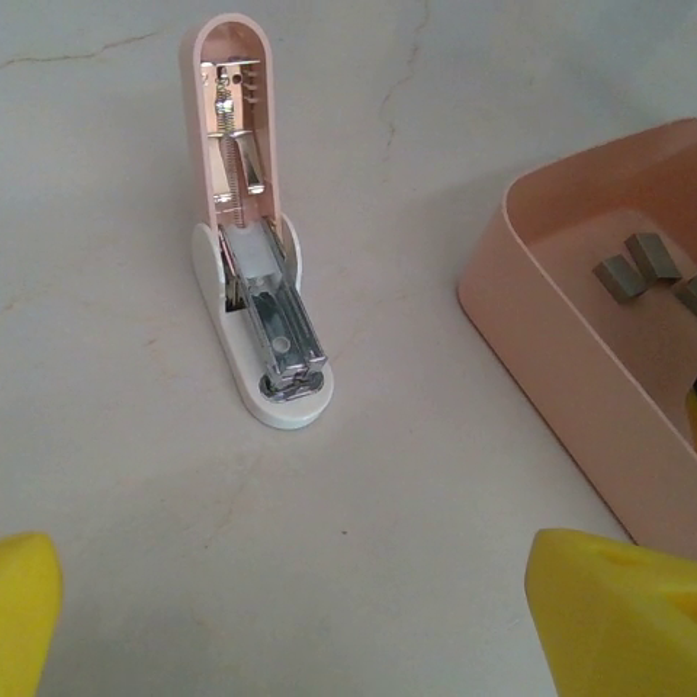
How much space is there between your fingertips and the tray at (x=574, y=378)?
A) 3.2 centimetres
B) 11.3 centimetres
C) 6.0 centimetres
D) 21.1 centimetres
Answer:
B) 11.3 centimetres
